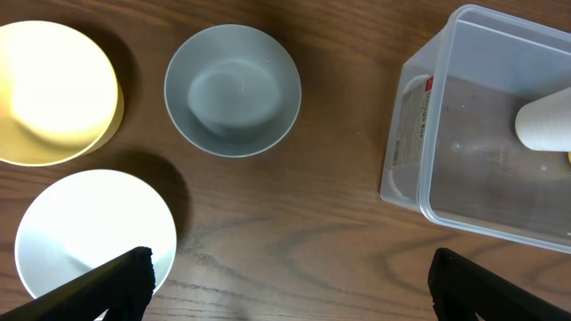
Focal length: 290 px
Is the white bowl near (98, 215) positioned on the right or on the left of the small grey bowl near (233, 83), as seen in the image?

left

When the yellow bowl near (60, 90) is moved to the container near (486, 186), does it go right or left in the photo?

right

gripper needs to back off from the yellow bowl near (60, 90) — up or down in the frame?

down

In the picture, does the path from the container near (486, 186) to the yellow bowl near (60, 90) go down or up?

up

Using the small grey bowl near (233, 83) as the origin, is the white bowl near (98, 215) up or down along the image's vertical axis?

down

